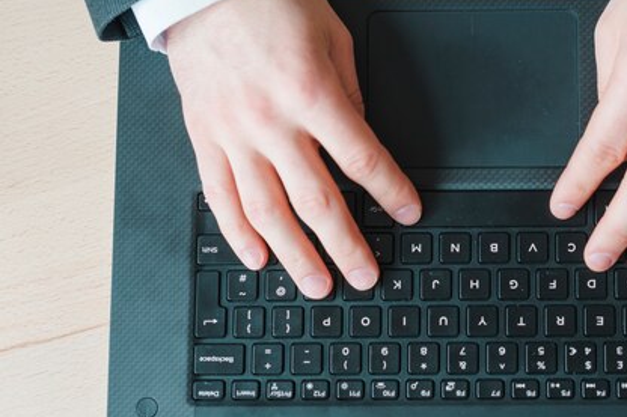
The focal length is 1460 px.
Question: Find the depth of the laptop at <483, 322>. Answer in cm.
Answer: 71.5

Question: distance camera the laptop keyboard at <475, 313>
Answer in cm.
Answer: 71.5

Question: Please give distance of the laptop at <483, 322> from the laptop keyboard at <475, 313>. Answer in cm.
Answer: 0.6

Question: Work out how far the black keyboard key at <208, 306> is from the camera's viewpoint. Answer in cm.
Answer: 72.0

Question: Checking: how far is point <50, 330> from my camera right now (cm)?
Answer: 73.5

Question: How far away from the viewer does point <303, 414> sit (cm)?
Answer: 71.3

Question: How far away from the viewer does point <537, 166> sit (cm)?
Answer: 72.8

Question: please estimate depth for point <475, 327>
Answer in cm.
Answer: 71.4

